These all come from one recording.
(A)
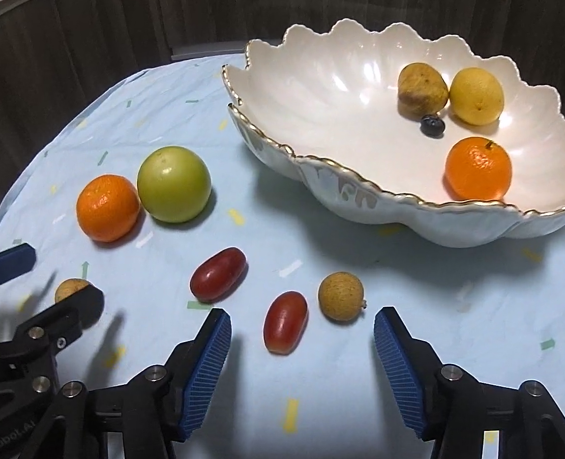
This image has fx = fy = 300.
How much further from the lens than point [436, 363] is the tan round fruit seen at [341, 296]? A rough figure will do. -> 59 mm
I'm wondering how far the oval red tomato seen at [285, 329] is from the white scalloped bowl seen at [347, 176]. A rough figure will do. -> 70 mm
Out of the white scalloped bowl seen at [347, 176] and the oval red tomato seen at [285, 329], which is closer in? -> The white scalloped bowl
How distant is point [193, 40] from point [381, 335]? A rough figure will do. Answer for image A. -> 739 mm
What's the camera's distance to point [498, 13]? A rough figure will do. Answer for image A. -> 370 mm
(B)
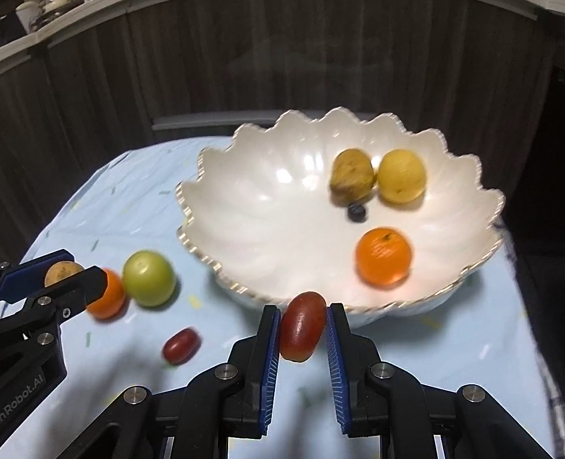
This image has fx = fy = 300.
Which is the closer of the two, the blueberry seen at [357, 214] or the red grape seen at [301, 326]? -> The red grape
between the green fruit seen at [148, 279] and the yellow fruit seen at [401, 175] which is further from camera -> The yellow fruit
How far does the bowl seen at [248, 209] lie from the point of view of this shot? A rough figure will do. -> 310 mm
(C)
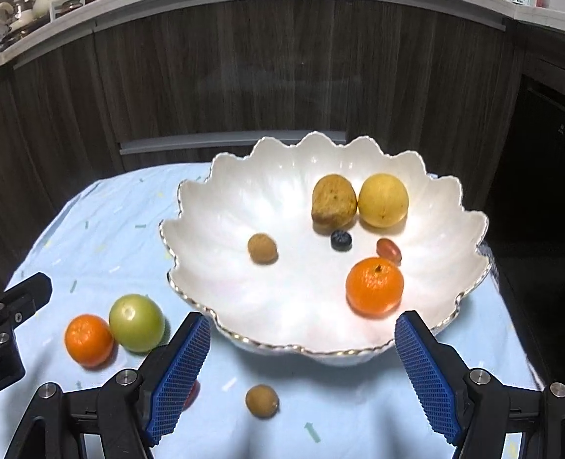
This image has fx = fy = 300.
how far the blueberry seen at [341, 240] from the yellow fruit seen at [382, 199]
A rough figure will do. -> 57 mm
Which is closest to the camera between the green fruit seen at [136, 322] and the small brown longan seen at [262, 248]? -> The green fruit
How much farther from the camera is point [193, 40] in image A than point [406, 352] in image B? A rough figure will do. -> 406 mm
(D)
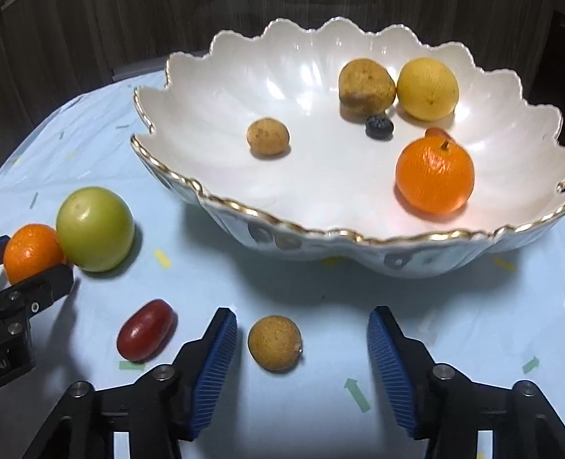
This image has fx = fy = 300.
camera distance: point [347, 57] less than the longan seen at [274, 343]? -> No
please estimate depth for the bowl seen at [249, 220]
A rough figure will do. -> 84 mm
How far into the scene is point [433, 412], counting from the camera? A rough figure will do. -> 60 mm
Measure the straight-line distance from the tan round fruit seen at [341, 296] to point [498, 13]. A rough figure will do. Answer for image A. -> 658 mm
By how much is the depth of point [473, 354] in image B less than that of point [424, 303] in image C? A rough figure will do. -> 46 mm
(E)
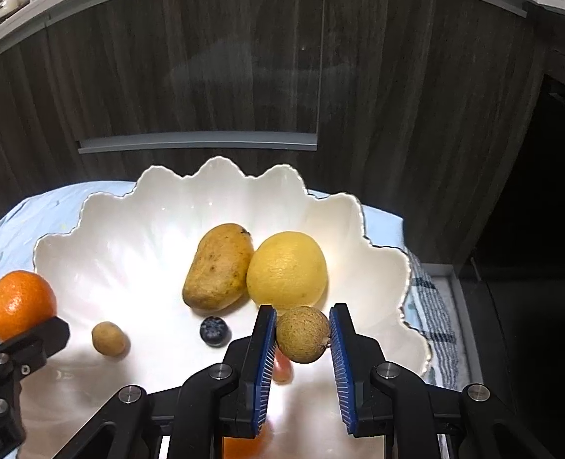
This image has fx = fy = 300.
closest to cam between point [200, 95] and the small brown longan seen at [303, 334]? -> The small brown longan seen at [303, 334]
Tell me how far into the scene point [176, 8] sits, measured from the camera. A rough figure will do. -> 393 mm
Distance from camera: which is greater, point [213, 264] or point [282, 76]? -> Point [282, 76]
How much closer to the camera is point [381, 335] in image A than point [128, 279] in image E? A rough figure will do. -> 134 mm
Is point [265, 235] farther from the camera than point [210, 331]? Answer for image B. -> Yes
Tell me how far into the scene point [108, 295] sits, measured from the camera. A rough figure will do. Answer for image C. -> 263 mm
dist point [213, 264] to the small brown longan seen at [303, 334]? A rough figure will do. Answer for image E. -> 121 mm
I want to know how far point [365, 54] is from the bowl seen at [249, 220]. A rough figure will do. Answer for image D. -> 258 mm
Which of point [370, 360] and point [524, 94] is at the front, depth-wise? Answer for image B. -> Point [370, 360]
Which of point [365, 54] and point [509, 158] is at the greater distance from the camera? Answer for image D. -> Point [365, 54]
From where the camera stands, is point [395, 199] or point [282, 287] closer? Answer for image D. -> Point [282, 287]
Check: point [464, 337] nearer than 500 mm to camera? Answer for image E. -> No
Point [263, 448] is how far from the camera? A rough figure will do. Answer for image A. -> 103 mm
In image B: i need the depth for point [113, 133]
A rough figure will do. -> 778 mm
